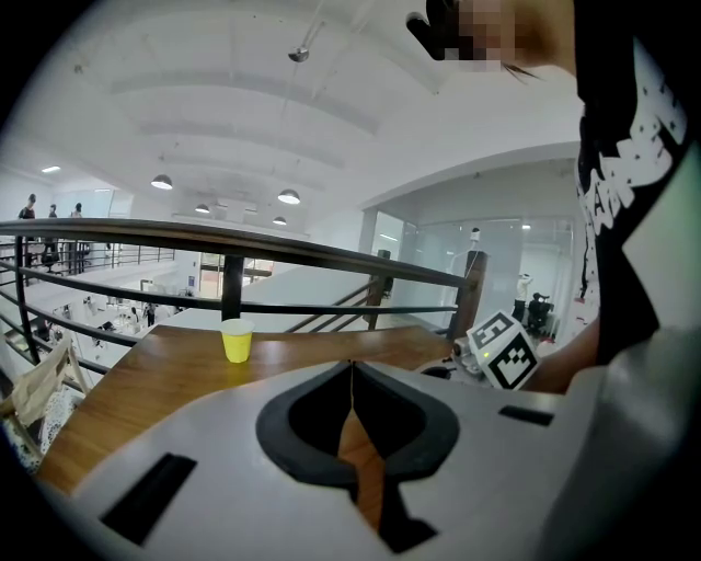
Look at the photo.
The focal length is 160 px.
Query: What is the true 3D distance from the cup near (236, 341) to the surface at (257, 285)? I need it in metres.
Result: 1.74
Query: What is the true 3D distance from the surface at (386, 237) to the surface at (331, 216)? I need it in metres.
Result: 1.69
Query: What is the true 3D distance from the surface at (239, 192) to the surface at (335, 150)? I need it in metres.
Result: 3.41
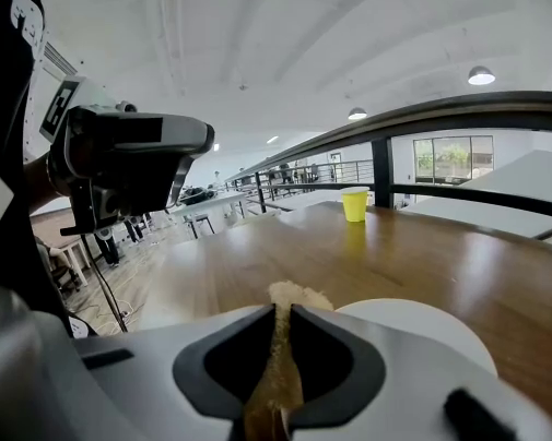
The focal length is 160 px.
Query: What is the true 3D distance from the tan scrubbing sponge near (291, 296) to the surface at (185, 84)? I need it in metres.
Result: 4.76
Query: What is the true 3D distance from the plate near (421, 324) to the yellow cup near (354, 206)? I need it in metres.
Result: 0.31
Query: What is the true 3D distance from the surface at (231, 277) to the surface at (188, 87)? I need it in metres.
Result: 4.70
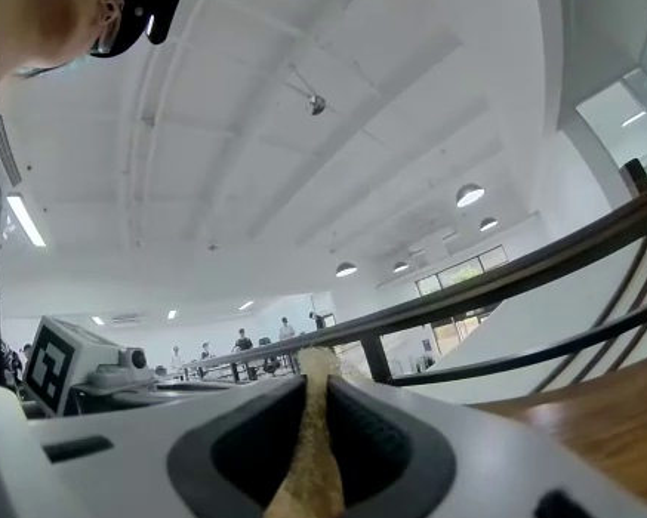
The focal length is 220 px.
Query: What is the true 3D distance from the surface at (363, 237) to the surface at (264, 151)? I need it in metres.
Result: 3.66
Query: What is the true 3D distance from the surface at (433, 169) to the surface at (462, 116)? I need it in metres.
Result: 1.24
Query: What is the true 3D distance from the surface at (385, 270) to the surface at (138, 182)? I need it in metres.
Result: 6.15
